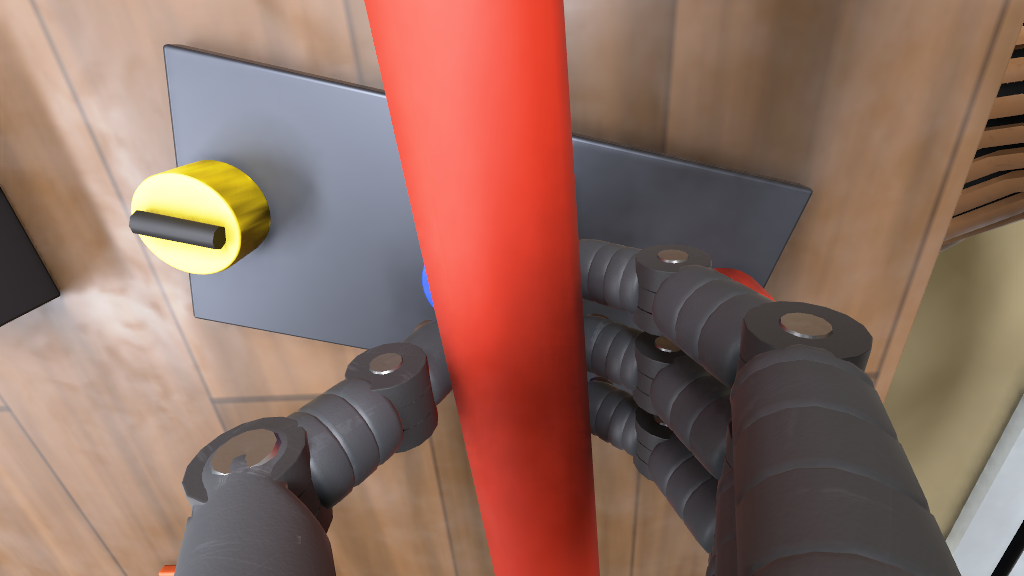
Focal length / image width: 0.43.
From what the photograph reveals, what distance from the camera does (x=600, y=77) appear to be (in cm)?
19.7

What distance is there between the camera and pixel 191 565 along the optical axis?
6.8 cm

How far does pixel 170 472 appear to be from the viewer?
0.310m

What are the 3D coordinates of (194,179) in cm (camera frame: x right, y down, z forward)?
(-12.5, -4.3, 18.2)

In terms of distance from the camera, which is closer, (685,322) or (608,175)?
(685,322)

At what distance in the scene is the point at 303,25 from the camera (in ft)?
0.626

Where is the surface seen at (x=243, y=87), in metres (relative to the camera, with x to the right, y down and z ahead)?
(-0.111, -0.083, 0.191)

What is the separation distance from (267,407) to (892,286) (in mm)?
354

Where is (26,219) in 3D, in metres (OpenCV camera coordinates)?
(-0.243, -0.034, 0.232)

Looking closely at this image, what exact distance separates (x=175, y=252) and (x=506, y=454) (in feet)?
0.567

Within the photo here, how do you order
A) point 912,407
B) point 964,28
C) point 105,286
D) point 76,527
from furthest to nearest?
point 912,407 → point 76,527 → point 105,286 → point 964,28

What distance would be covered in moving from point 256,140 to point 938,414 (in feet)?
5.555

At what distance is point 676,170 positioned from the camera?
201 mm

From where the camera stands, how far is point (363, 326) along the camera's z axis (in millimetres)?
241

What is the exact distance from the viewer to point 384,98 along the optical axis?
0.191 metres

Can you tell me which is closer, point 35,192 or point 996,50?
point 996,50

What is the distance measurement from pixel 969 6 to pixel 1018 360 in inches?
59.31

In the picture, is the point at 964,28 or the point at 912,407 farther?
the point at 912,407

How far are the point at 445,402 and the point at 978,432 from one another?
66.62 inches

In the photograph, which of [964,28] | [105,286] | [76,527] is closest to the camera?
[964,28]

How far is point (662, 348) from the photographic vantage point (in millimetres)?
110

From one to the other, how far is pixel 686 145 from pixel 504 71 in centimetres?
15.7

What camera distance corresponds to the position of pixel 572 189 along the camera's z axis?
3.82 inches
